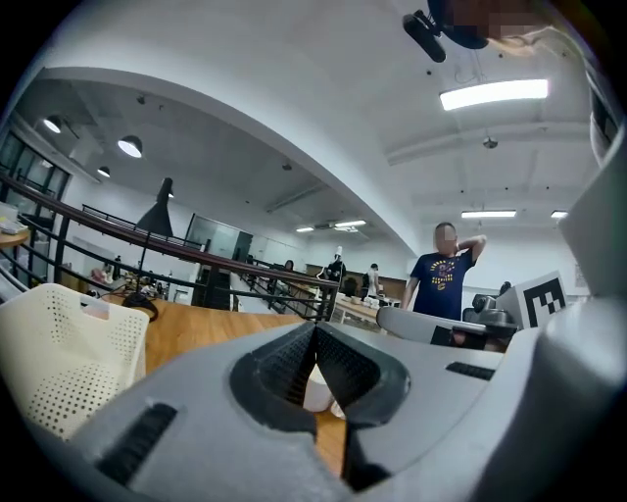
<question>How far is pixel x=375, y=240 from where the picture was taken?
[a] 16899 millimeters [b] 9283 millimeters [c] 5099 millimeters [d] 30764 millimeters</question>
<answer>c</answer>
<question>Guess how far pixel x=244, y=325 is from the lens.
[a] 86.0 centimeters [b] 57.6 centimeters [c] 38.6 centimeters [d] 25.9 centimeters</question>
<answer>b</answer>
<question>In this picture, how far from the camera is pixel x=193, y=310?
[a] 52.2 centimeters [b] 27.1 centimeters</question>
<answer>a</answer>
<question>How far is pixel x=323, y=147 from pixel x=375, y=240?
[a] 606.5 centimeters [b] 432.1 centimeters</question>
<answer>b</answer>
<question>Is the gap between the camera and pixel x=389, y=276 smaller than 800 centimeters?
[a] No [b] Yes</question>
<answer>b</answer>
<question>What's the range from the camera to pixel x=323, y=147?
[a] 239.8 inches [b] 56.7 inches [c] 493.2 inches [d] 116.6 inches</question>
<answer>b</answer>
